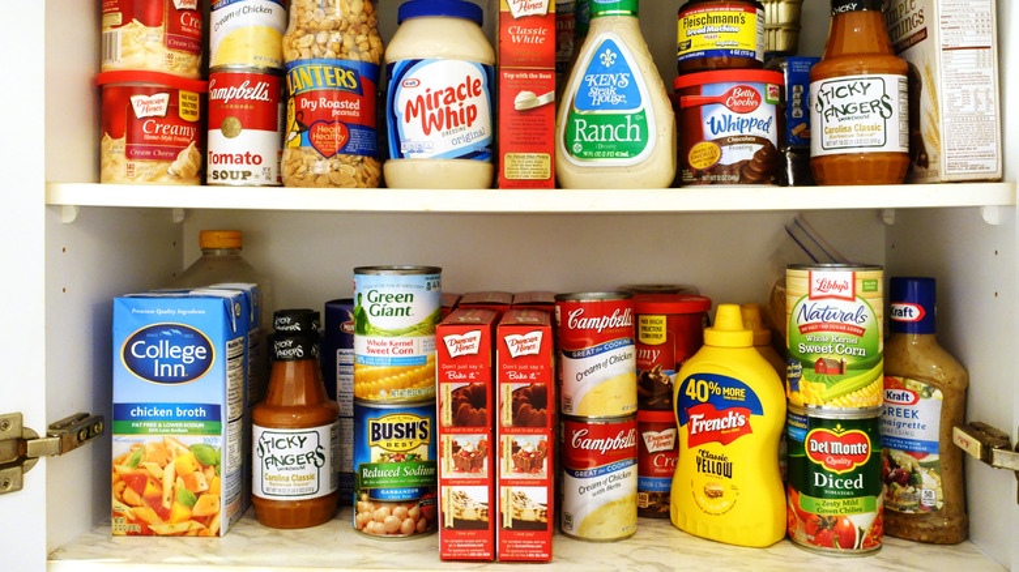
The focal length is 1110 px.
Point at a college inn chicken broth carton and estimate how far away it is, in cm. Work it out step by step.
Location: (180, 413)
Opposite edges: (175, 533), (186, 293)
Span in pixels = √((186 − 175)² + (533 − 293)²) = 240 px
Physical span ≈ 18.9 cm
Depth = focal length × physical span ÷ span in pixels = 1110 × 18.9 ÷ 240 = 87.4 cm
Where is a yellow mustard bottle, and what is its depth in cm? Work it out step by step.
Location: (728, 440)
Opposite edges: (725, 304), (730, 542)
Span in pixels = √((730 − 725)² + (542 − 304)²) = 238 px
Physical span ≈ 18.6 cm
Depth = focal length × physical span ÷ span in pixels = 1110 × 18.6 ÷ 238 = 86.7 cm
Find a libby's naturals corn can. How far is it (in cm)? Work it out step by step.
Location: (835, 334)
Opposite edges: (834, 264), (835, 406)
Span in pixels = √((835 − 834)² + (406 − 264)²) = 142 px
Physical span ≈ 10.8 cm
Depth = focal length × physical span ÷ span in pixels = 1110 × 10.8 ÷ 142 = 84.4 cm
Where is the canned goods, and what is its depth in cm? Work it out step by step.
Location: (835, 481)
Opposite edges: (831, 410), (840, 555)
Span in pixels = √((840 − 831)² + (555 − 410)²) = 145 px
Physical span ≈ 11.0 cm
Depth = focal length × physical span ÷ span in pixels = 1110 × 11.0 ÷ 145 = 84.2 cm
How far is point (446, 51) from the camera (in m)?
0.850
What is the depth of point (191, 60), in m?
0.888
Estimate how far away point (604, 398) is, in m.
0.864
